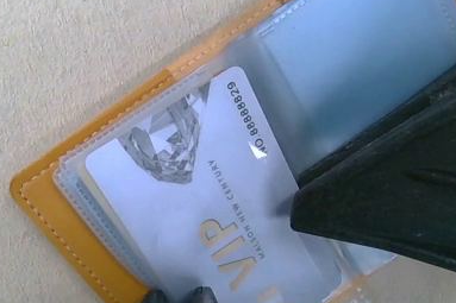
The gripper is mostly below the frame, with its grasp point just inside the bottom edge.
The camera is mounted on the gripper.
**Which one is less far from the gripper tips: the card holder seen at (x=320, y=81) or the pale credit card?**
Pretty sure it's the pale credit card.

